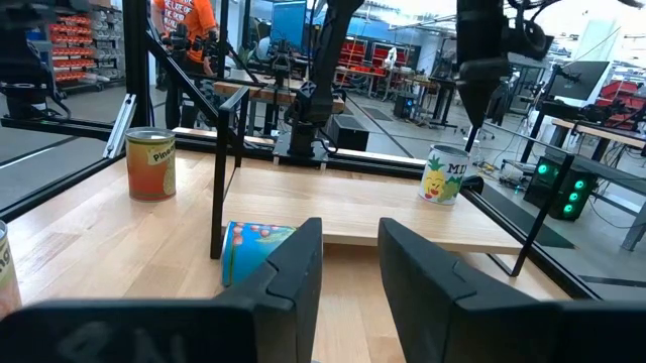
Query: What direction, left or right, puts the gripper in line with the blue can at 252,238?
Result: Left
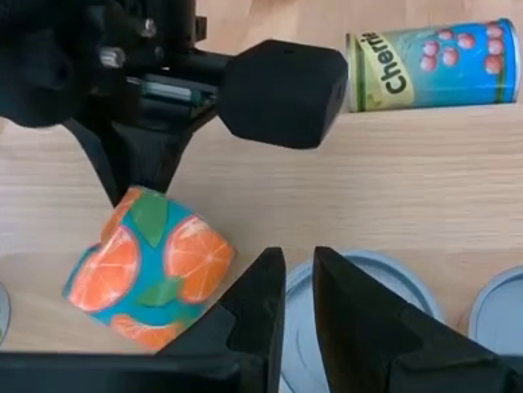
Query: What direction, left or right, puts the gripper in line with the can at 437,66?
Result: Right
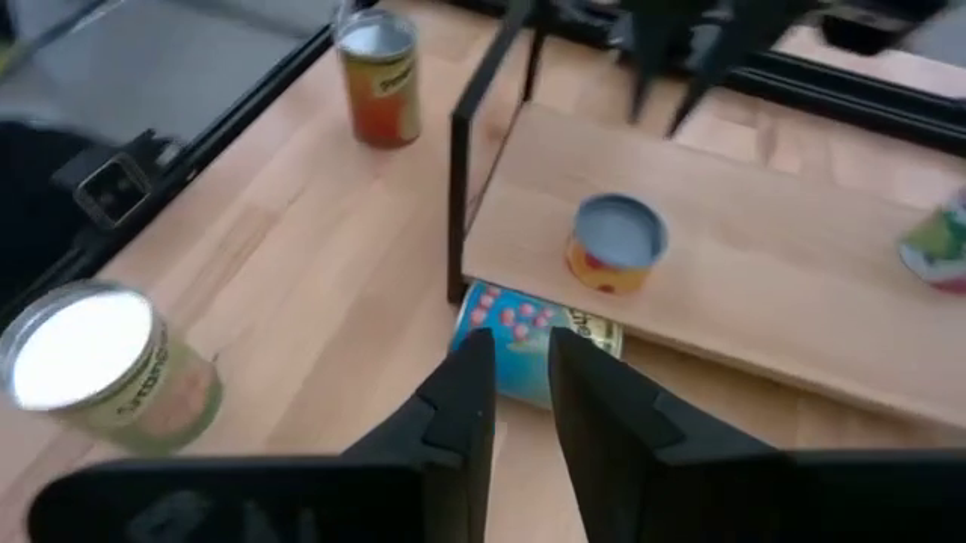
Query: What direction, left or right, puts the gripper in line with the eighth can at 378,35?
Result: Left
